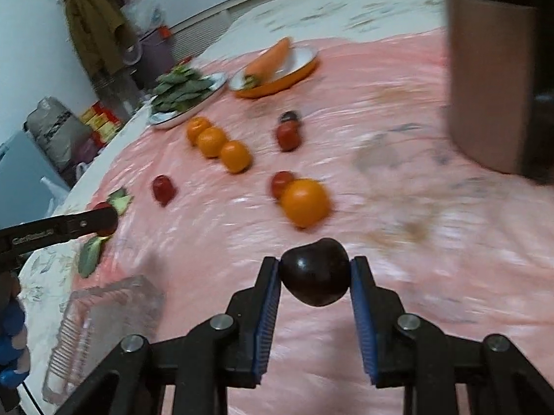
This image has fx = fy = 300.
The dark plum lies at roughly 4.4 inches from the camera.
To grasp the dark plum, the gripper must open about 1.1 inches.
